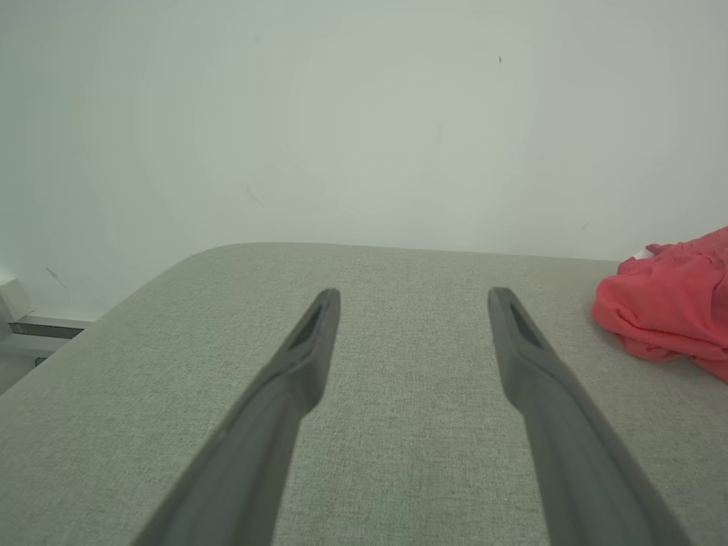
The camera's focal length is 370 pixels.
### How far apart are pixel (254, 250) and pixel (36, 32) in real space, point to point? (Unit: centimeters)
51.9 cm

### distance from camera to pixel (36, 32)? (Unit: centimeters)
61.5 cm

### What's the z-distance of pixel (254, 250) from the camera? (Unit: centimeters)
50.6 cm

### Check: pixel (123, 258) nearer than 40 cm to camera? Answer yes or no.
No

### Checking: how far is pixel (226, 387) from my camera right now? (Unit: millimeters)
270 mm

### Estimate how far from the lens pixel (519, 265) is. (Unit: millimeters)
430 mm

